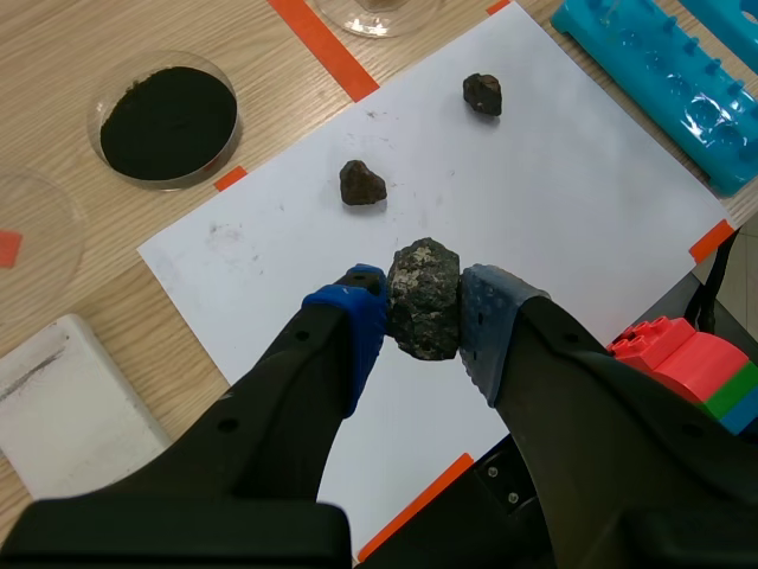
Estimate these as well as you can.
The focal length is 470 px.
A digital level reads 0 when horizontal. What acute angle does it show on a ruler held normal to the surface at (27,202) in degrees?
90 degrees

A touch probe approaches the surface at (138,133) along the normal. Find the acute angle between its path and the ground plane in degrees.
89 degrees

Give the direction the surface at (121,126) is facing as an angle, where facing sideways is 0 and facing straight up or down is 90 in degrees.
88 degrees

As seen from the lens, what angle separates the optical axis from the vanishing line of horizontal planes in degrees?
75 degrees

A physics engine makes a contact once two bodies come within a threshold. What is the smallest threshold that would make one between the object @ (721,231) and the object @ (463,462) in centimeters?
18.1 centimeters

